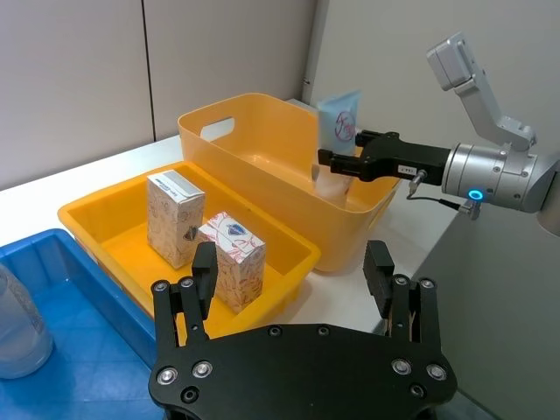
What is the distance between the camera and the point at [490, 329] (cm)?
76.1
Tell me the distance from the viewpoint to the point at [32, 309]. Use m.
0.263
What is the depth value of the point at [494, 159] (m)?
0.334
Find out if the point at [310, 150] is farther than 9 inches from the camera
Yes.
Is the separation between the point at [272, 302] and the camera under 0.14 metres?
No.
